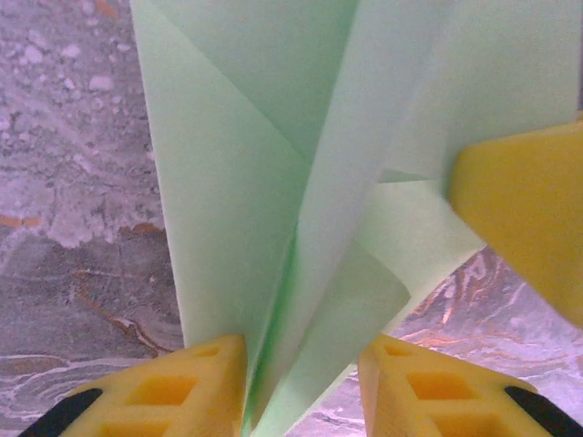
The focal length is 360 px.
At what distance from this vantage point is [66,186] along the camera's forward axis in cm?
7.8

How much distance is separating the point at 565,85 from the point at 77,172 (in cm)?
11.8

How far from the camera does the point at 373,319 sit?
9.0 cm

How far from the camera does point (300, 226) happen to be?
8.8 centimetres

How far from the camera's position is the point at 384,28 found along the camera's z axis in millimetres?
78

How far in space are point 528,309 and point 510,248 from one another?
7.5cm

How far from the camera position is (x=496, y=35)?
0.269 ft

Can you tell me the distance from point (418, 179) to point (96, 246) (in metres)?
0.078

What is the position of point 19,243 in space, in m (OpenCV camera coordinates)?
(-0.061, 0.005, 0.078)

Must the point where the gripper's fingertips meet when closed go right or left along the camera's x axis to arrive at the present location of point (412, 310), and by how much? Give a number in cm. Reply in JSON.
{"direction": "right", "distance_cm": 3.5}

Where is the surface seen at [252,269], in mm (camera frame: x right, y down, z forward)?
(-11, 12, 89)

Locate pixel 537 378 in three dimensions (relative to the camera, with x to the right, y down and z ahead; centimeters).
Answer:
(9.4, 6.2, 13.8)

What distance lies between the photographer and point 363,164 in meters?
0.086

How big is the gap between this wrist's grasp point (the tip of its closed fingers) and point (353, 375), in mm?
30

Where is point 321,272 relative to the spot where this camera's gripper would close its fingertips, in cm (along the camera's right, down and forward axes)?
(0.5, -2.2, -0.6)

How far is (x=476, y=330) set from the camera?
0.122 m

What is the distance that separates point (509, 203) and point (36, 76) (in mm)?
97

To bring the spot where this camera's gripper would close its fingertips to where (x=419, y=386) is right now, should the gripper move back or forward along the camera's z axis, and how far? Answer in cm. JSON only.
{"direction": "back", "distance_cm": 2.3}

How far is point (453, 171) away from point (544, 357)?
10.0 cm

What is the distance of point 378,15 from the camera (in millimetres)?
77

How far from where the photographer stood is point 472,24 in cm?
8.1
